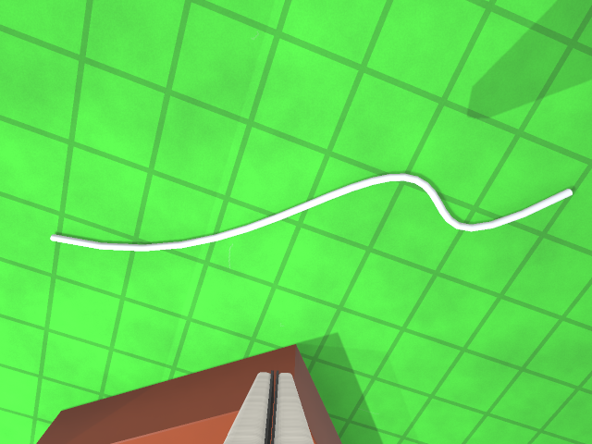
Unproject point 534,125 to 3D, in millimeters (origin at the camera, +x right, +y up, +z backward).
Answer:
(143, 58, -209)

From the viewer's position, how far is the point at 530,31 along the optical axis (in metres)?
0.192

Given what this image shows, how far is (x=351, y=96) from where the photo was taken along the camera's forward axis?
207mm

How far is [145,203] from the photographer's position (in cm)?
23.5

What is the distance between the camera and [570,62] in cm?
19.7

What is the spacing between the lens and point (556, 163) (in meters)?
0.217

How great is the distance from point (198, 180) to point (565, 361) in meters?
0.308

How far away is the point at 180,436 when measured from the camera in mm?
241

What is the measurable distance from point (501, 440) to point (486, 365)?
87 millimetres

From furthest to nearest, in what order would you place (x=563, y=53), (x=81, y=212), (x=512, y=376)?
(x=512, y=376) > (x=81, y=212) > (x=563, y=53)

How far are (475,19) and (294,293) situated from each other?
20.2cm

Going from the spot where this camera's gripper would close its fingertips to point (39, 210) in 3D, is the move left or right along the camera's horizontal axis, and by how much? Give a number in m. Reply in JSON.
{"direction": "left", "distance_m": 0.170}

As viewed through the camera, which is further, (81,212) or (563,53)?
(81,212)

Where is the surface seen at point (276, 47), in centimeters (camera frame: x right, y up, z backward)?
(-1.1, 9.9, -19.9)

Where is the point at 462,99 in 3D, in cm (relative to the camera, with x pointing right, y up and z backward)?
(9.8, 7.2, -20.6)

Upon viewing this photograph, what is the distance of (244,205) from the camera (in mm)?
234

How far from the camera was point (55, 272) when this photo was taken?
0.257 metres

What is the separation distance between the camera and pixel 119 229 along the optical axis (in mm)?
243

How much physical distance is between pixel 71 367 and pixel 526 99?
384mm

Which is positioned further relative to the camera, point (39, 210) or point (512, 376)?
point (512, 376)

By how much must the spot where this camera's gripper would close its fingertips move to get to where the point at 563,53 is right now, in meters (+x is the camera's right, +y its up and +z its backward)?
(0.156, 0.145, -0.088)

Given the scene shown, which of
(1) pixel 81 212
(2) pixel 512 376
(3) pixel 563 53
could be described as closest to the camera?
(3) pixel 563 53

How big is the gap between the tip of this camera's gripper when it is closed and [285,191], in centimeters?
14.1

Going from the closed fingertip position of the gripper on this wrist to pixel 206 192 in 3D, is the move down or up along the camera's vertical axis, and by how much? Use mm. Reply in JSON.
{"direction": "up", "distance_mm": 70}

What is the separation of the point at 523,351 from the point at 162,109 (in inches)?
12.30

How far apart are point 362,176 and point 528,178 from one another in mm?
105
